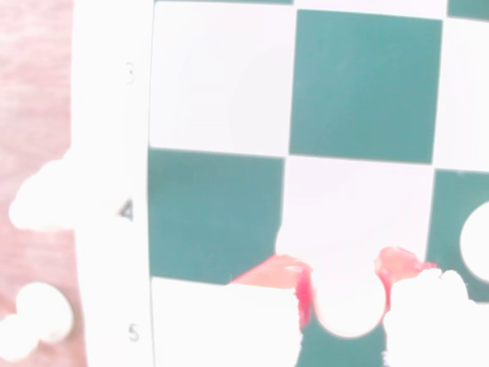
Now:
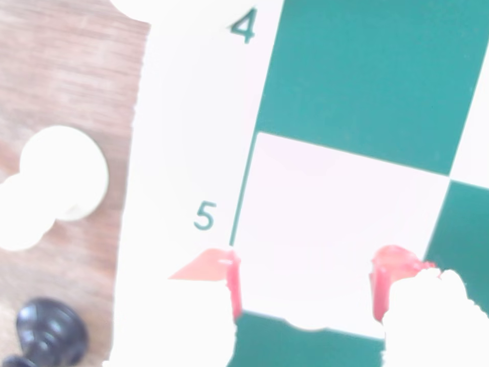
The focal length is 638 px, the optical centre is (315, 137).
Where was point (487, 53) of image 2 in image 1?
[287, 204]
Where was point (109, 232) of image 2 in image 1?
[80, 347]
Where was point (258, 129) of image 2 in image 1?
[152, 275]
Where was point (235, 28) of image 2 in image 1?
[122, 213]
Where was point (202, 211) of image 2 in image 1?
[131, 329]
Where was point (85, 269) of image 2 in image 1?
out of view
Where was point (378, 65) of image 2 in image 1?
[215, 224]
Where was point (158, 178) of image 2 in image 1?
[101, 310]
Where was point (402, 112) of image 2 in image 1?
[238, 253]
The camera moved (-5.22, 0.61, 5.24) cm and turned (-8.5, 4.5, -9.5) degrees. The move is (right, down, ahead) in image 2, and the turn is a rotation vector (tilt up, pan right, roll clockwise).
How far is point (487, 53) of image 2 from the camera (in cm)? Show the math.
Match in image 1: (287, 204)
Lens distortion: too large to triangulate
Estimated depth ≈ 11.2 cm
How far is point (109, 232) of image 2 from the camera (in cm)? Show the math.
Match in image 1: (80, 347)
Lens distortion: too large to triangulate
Estimated depth ≈ 12.4 cm
